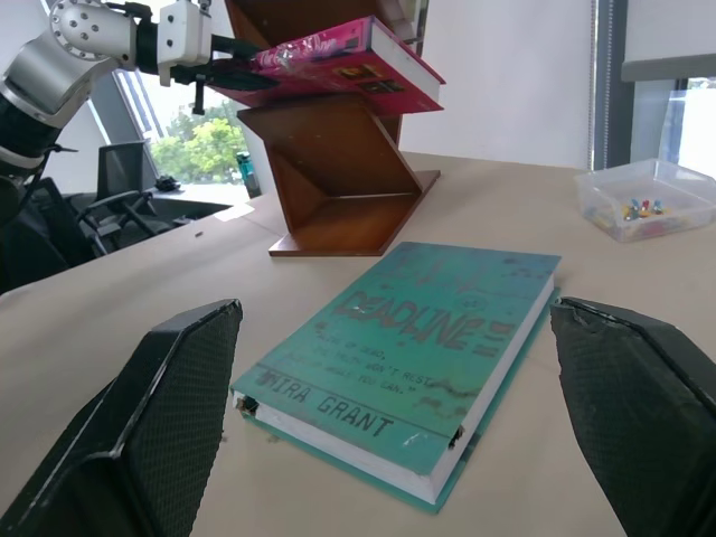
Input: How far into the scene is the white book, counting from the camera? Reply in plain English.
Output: No white book in view, so I can't say.
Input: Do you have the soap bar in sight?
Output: no
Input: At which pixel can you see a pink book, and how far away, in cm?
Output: (341, 58), 39.2 centimeters
